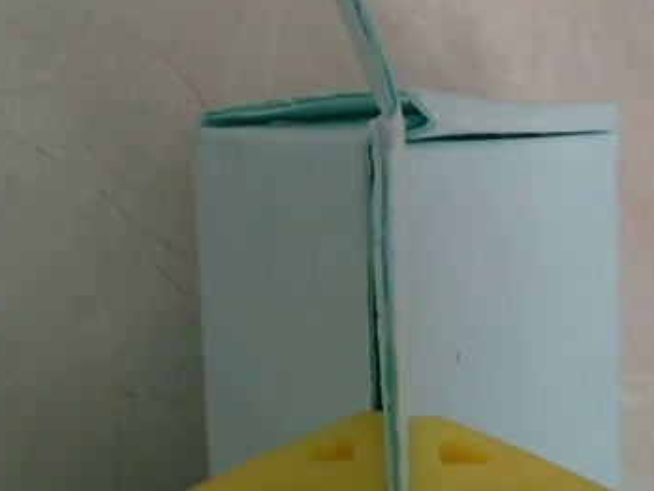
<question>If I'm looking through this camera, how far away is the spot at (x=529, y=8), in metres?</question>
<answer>Maybe 0.257 metres.</answer>
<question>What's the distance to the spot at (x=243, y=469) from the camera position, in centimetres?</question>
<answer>About 7.9 centimetres.</answer>
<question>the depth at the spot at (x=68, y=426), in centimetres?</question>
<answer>It's about 14.7 centimetres away.</answer>
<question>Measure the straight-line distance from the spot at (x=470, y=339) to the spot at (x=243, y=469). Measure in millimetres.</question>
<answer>About 65 millimetres apart.</answer>
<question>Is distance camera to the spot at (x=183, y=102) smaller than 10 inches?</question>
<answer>yes</answer>
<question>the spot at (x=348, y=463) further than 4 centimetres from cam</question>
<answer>yes</answer>
